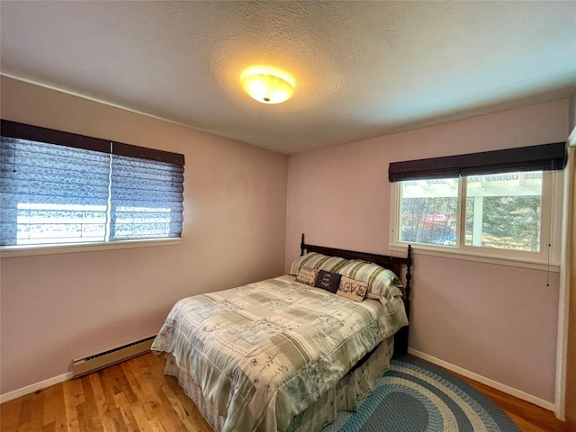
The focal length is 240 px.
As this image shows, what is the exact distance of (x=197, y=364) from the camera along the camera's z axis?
165cm

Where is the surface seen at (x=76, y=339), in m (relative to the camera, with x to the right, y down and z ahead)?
(-1.87, 1.10, 2.13)

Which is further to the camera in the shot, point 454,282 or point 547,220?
point 454,282

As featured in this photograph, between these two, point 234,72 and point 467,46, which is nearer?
point 467,46

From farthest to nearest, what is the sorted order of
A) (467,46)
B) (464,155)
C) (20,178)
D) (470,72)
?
1. (464,155)
2. (20,178)
3. (470,72)
4. (467,46)

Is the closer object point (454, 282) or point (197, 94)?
point (197, 94)

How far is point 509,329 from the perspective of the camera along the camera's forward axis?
2.06 metres

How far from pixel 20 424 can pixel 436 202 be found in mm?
3799

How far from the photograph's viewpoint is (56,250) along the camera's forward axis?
6.57 ft

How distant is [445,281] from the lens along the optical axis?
7.82 ft

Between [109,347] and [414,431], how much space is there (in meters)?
2.67

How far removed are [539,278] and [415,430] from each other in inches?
60.5

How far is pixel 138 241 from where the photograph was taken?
244 centimetres

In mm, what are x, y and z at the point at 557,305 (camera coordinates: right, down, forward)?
(2093, 695, 1869)

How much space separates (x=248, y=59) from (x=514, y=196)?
2.42 m

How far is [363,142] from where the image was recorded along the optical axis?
3.04 m

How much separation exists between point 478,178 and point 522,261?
2.59 ft

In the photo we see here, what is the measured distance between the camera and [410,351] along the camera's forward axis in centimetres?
262

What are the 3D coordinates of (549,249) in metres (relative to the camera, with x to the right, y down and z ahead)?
(2.08, 0.27, 1.92)

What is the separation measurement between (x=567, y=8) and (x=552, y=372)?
2442 mm

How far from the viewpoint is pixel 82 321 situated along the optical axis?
216 centimetres

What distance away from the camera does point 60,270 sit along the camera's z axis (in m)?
2.04

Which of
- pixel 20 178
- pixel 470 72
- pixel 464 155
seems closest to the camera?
pixel 470 72
